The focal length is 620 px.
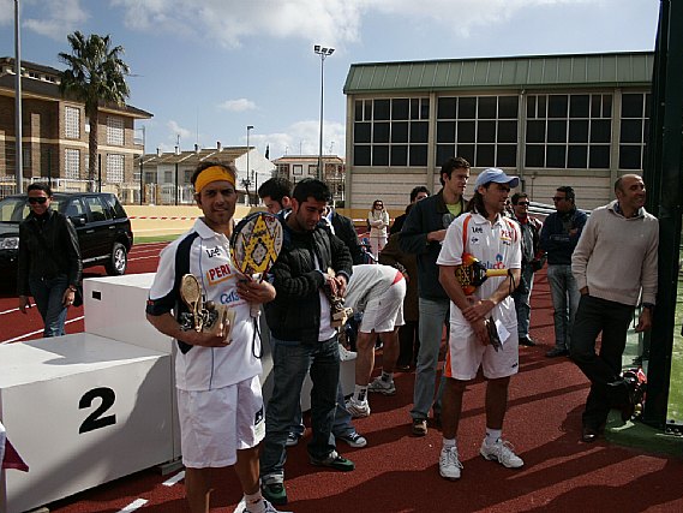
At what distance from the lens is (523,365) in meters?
7.21

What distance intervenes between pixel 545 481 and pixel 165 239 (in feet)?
79.4

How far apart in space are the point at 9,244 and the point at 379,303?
887 centimetres

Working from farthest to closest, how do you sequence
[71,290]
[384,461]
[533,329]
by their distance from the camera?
[533,329] → [71,290] → [384,461]

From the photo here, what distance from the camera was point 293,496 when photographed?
3980mm

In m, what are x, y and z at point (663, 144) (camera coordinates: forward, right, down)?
(4.86, 2.53, -0.88)

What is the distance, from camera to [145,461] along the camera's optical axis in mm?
4198

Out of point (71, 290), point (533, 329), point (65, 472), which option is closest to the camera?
point (65, 472)

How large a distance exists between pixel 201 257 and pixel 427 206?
8.11 ft

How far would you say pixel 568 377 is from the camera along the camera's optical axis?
670cm

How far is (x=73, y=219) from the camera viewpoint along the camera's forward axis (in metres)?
13.2

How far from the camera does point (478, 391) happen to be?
626cm

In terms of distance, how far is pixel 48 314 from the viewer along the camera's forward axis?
20.2ft

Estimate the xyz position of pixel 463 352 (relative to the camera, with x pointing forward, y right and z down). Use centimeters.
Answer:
(422, 83, 65)

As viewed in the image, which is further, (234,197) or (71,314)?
(71,314)

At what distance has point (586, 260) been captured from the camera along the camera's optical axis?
16.4 ft

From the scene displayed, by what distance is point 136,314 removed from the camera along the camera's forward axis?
14.7 ft

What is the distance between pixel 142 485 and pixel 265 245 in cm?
202

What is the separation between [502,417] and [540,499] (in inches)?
26.0

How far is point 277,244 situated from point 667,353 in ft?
11.2

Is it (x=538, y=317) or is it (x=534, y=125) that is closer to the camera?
(x=538, y=317)

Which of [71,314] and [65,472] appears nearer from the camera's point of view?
[65,472]

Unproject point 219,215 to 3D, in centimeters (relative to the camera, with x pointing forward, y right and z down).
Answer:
(311, -61, -20)
